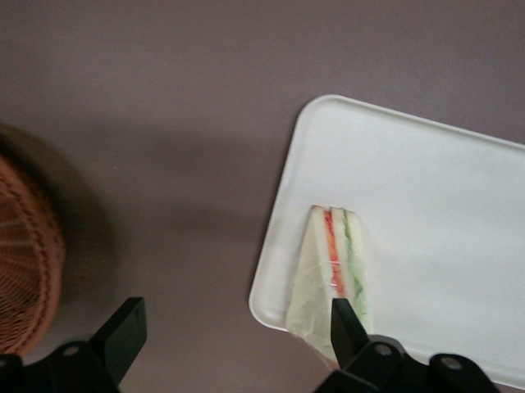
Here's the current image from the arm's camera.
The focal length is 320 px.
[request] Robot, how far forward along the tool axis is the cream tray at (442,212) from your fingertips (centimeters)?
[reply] 17.5 centimeters
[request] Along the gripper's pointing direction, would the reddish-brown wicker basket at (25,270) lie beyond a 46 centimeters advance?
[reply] Nope
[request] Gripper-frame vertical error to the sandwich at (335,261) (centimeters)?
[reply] Down by 3.2 centimeters
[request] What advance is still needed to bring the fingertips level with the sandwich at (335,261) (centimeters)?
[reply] 14.6 centimeters
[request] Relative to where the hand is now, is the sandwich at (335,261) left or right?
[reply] Right
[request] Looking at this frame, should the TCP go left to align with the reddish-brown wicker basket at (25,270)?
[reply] Yep
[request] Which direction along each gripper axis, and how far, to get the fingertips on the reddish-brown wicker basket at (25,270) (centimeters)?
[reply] Left by 25.9 centimeters / down by 5.9 centimeters / forward by 19.0 centimeters
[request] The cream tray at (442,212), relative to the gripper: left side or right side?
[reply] Right
